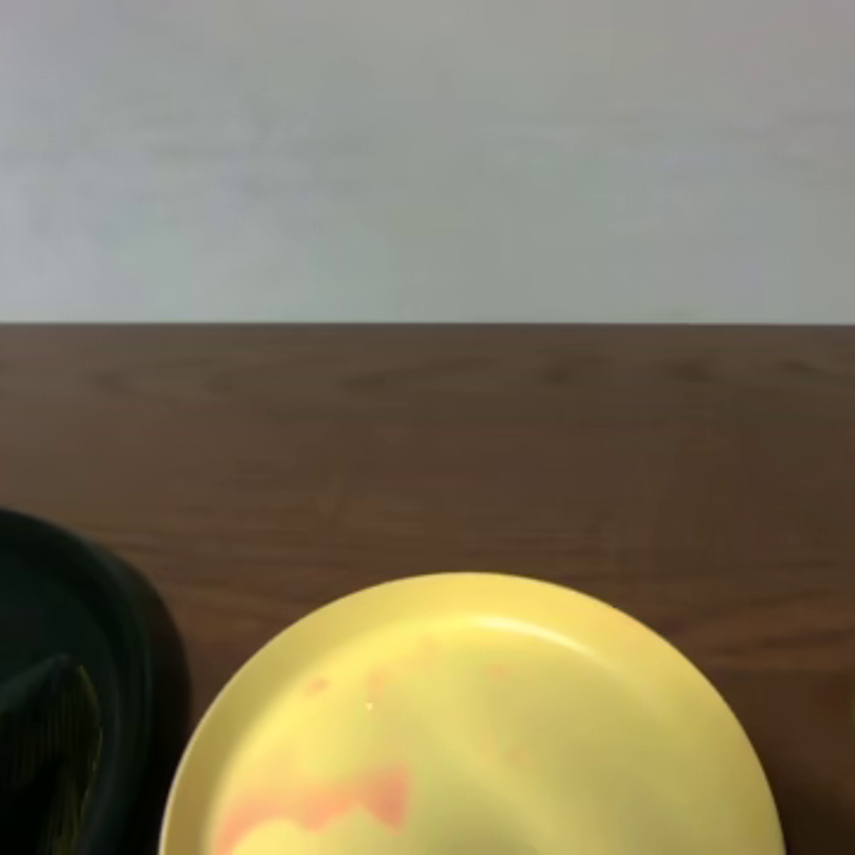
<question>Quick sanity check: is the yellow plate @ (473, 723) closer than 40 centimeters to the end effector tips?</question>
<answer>yes</answer>
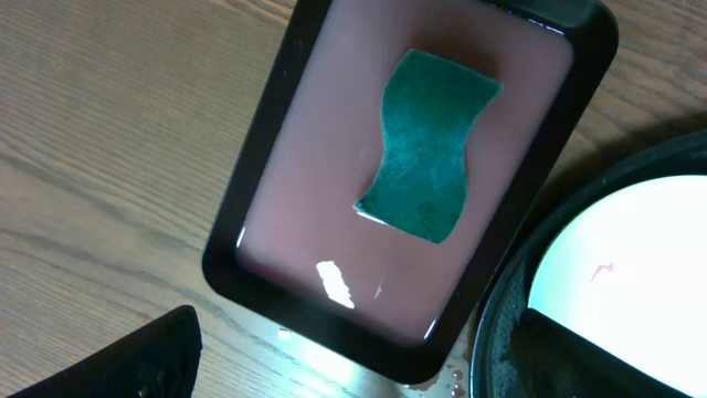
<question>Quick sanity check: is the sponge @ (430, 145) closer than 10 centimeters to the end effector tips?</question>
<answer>no</answer>
